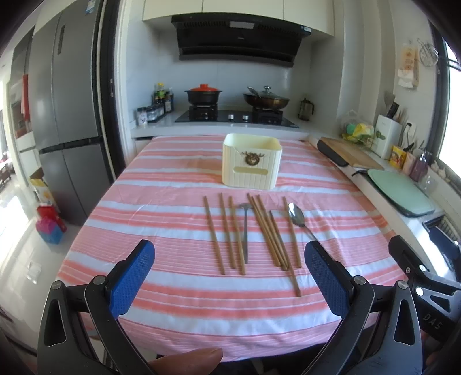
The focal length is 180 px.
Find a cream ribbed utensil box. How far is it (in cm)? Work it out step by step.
Pixel: (250, 158)
Edge pixels: (222, 158), (279, 164)
Span in pixels = sqrt((279 - 222)^2 + (164 - 158)^2) = 57 px
Real span: about 15.8 cm
Distance = focal length * real span / span in pixels = 180 * 15.8 / 57 = 49.9 cm
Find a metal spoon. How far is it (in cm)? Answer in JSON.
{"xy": [245, 206], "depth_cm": 44.3}
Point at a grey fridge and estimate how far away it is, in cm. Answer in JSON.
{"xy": [93, 148], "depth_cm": 83.0}
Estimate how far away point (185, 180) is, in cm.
53.6
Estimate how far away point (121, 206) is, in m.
0.42
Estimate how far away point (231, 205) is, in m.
0.45
